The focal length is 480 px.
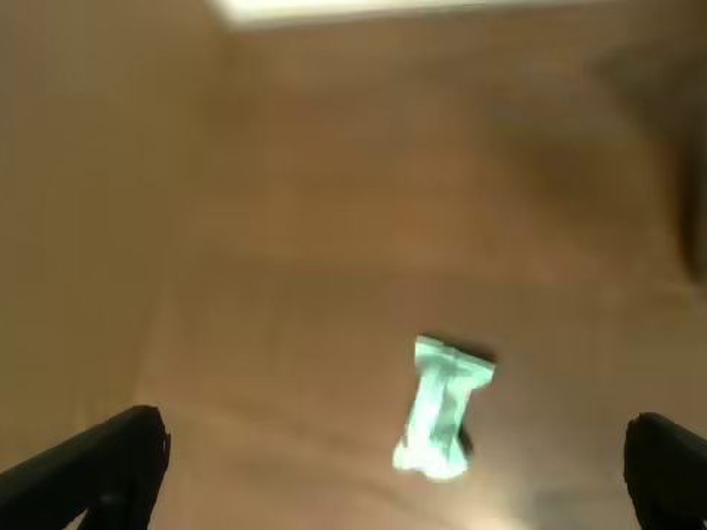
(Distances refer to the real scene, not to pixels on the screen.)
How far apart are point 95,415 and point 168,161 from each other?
1.100 feet

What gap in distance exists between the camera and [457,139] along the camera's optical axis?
1.853ft

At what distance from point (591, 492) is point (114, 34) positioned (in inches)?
28.25

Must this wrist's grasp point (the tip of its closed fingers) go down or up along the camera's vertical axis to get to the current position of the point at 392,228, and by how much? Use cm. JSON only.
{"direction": "up", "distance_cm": 7.7}

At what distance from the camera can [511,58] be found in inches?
22.24

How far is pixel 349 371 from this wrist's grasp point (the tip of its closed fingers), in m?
0.46

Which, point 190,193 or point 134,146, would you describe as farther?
point 190,193

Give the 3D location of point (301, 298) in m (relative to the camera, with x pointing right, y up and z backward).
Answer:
(-0.062, -0.040, -0.590)

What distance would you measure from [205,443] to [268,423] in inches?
3.53

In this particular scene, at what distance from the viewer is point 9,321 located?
1.677 ft

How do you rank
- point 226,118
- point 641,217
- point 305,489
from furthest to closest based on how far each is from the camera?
point 226,118 > point 305,489 > point 641,217

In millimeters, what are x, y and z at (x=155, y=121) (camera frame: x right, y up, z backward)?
(-257, 188, -647)

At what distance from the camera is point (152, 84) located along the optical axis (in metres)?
0.64

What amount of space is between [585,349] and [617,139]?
9.06 inches

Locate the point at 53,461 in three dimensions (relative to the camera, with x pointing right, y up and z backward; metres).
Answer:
(-0.043, -0.029, -0.073)

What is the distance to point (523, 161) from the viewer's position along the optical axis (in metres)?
0.53

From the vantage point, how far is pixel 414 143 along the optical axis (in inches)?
23.04

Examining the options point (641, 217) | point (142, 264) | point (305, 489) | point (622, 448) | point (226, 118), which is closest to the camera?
point (622, 448)

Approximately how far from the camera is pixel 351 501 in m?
0.50

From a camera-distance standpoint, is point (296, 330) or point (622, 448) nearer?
point (622, 448)

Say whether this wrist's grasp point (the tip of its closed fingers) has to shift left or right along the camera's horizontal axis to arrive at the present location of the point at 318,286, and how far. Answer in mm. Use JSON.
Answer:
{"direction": "left", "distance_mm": 48}

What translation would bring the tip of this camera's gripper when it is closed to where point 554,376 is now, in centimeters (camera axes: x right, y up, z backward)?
(19.2, -7.6, -36.3)

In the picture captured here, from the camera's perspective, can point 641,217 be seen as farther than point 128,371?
No

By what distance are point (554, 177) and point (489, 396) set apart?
24.7cm

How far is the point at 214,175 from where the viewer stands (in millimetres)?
695

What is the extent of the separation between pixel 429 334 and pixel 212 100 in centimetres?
48.5

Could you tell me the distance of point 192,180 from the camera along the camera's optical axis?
70.8 cm
